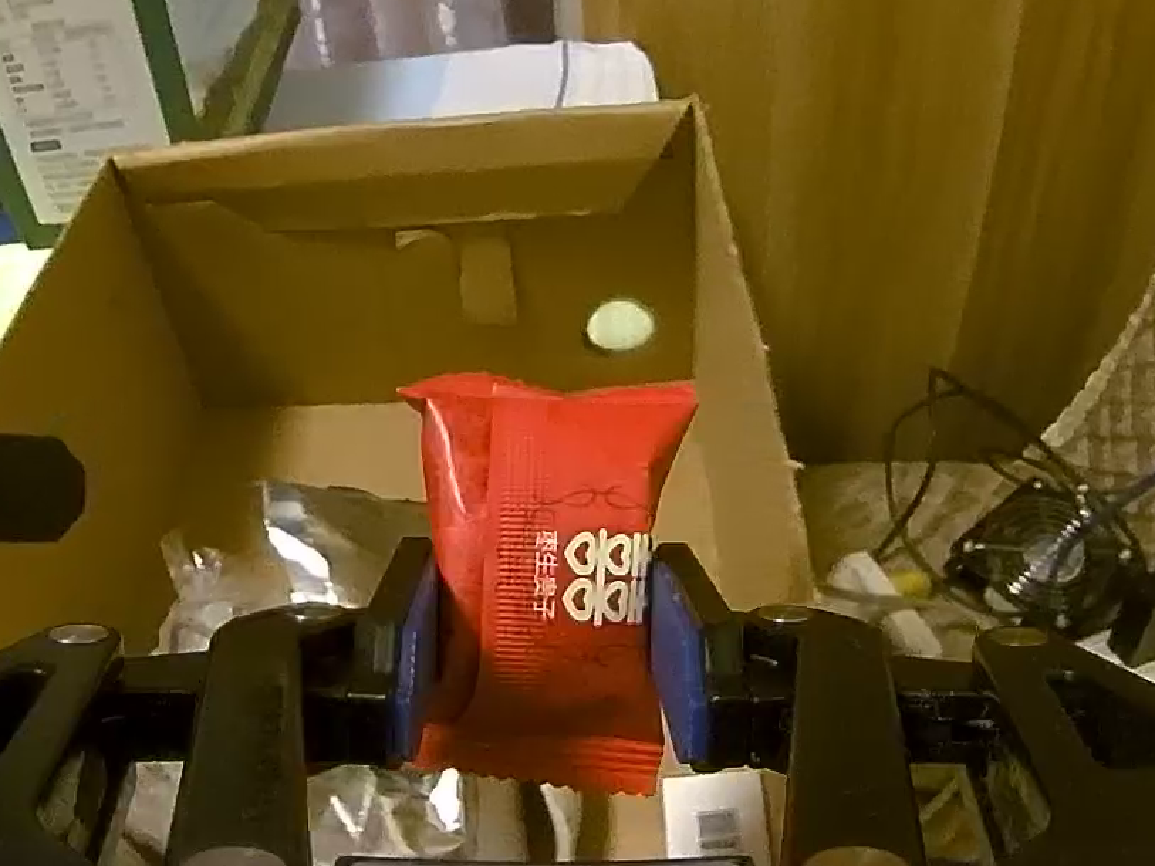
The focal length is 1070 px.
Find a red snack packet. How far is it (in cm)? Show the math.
Position in the image: (541, 487)
Opposite edges: (530, 780), (548, 390)
Apparent size = √((548 − 530)² + (780 − 390)²) = 390 px
Actual size ≈ 5.6 cm
Depth = focal length × actual size / apparent size = 1070 × 5.6 / 390 = 15.4 cm
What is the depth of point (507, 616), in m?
0.137
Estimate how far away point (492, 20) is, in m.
1.498
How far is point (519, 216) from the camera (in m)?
0.374
